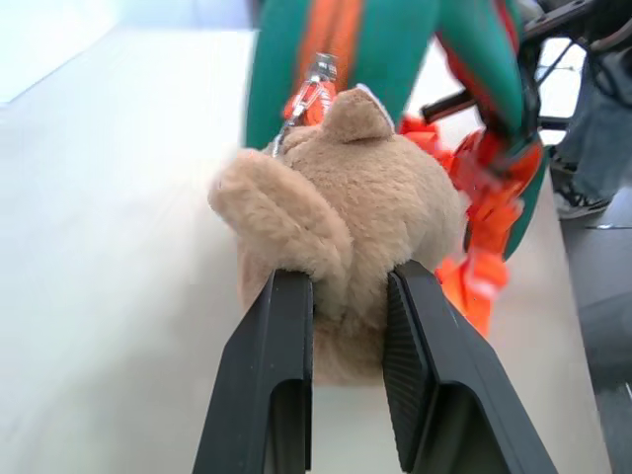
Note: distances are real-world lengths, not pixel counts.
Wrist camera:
Between the point at x=313, y=167 and the point at x=321, y=335, the distance is 1.6 inches.
The actual distance between the point at x=35, y=76 and the point at x=353, y=139 is close to 25.0 inches.
The point at x=341, y=281 lies at a distance from the point at x=342, y=238 of about 0.4 inches.
From the viewpoint of this photo, the point at x=313, y=167 is 3.9 inches away.
The point at x=519, y=411 appears at a camera distance of 2.4 inches.
Comparing the point at x=342, y=238 and the point at x=35, y=76, the smaller distance from the camera belongs to the point at x=342, y=238.
